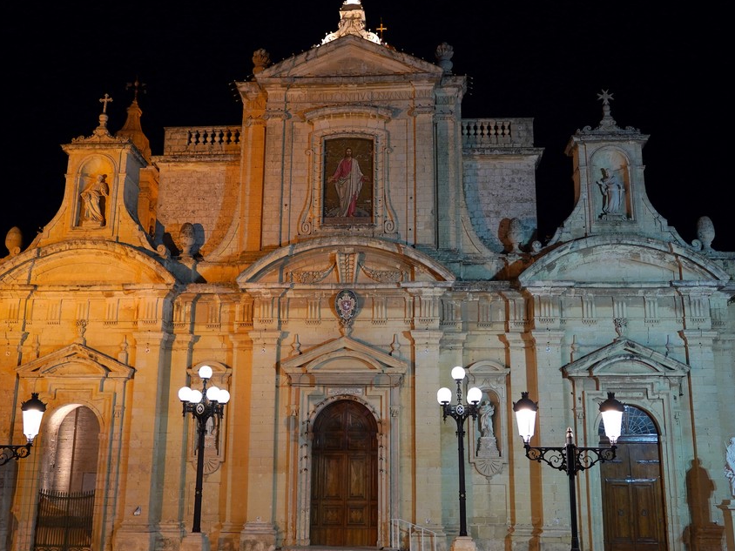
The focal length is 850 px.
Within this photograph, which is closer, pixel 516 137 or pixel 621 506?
pixel 621 506

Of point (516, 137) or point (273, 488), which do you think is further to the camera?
point (516, 137)

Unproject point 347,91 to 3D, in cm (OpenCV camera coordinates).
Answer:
(-60, -564, 2606)

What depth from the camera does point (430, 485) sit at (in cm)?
2240

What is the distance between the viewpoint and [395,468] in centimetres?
2282

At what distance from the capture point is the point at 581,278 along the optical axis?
2405 cm

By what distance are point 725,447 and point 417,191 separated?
36.0ft

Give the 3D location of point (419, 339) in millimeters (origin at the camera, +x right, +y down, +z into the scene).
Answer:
(1436, 1784, 23485)

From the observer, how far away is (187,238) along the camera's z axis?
83.6 feet

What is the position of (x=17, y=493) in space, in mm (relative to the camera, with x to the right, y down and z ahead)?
(-9803, 6129, 23820)

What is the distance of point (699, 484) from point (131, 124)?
21.5 meters

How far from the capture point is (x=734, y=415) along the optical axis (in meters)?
23.0

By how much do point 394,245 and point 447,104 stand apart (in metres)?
5.31

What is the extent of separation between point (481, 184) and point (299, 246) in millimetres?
6449

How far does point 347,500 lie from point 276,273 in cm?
659

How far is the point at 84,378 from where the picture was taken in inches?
959

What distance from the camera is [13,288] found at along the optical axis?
24943mm

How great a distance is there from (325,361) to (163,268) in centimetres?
539

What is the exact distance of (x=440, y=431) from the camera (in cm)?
2297

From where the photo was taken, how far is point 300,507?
22.7 meters
